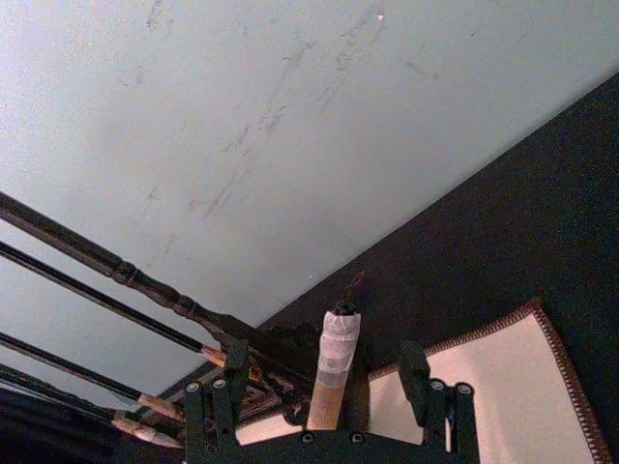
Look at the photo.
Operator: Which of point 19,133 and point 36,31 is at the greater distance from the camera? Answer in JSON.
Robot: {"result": "point 19,133"}
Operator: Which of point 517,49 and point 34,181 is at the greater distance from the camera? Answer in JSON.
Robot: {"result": "point 34,181"}
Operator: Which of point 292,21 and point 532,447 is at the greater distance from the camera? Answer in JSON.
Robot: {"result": "point 292,21"}
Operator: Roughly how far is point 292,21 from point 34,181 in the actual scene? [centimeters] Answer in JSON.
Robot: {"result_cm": 34.0}
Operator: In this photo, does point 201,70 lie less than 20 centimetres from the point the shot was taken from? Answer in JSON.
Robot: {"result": false}
